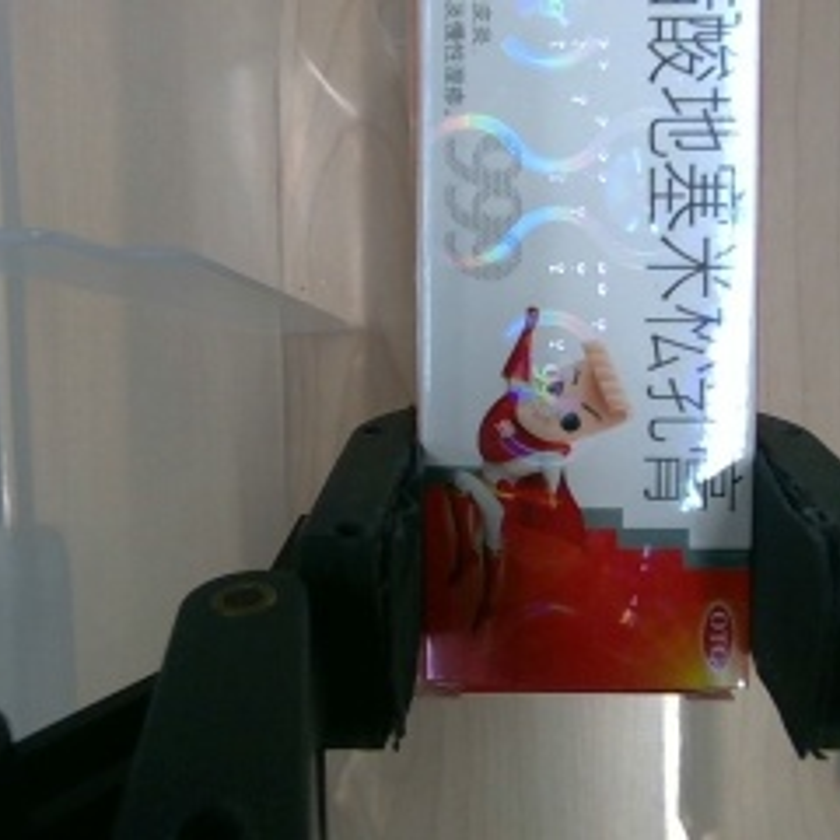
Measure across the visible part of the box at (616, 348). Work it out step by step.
True span ≈ 4.0 cm
Endpoints: (418, 348), (754, 348)
Span in pixels = 754 - 418 = 336 px
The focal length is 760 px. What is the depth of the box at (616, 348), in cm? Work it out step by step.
Depth = focal length · true span / span in pixels = 760 · 4.0 / 336 = 9.0 cm
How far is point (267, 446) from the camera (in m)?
0.166
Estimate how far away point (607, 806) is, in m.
0.171
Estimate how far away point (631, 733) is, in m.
0.170
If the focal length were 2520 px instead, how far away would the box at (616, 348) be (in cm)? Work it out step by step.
Depth = focal length · true span / span in pixels = 2520 · 4.0 / 336 = 30.0 cm
